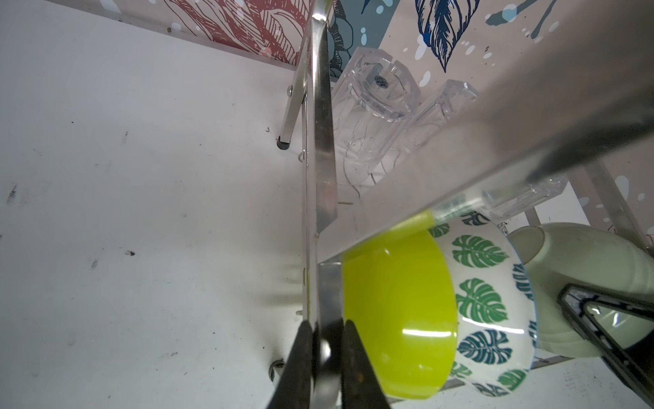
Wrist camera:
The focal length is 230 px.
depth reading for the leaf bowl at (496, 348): 12 centimetres.
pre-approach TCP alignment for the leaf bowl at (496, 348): Right 9 centimetres / down 3 centimetres.
